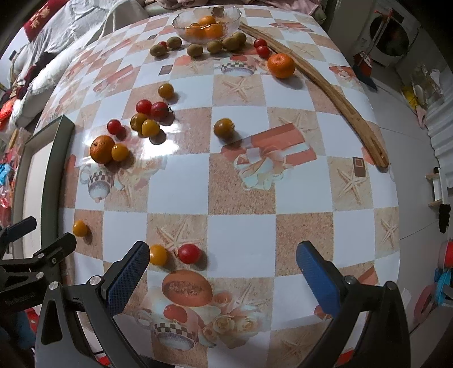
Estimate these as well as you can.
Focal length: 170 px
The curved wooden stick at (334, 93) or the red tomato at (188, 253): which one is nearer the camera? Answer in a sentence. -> Comparing the curved wooden stick at (334, 93) with the red tomato at (188, 253), the nearer to the camera is the red tomato.
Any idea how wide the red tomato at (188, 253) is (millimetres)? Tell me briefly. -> Measured across, the red tomato at (188, 253) comes to 22 mm.
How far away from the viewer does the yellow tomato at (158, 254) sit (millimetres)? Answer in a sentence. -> The camera is separated from the yellow tomato at (158, 254) by 150 mm.
